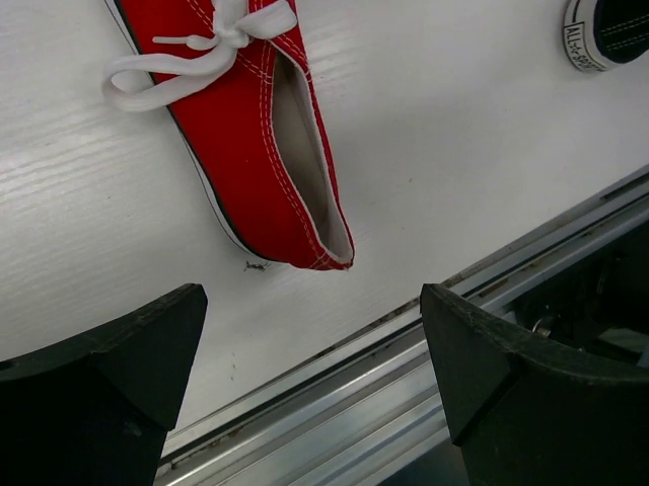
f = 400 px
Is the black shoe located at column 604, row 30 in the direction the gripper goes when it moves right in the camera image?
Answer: Yes.
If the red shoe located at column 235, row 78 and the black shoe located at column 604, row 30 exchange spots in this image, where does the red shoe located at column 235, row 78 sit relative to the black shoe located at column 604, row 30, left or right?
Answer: Right.
